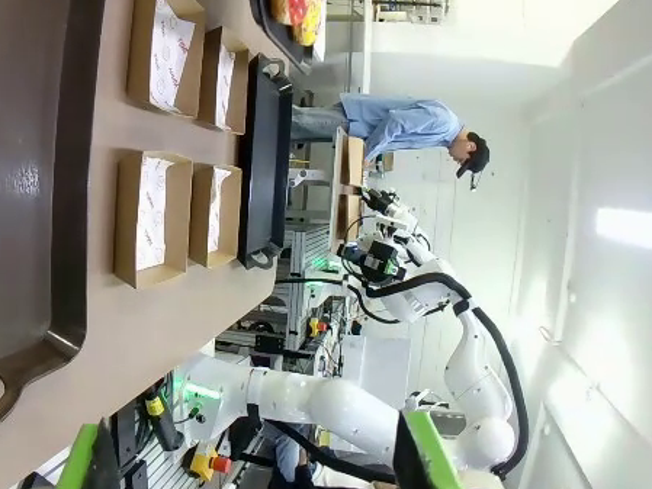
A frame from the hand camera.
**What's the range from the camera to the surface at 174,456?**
4 feet.

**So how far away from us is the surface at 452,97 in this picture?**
15 feet.

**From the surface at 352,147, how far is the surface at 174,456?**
6 feet.

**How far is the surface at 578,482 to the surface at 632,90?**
9 feet.

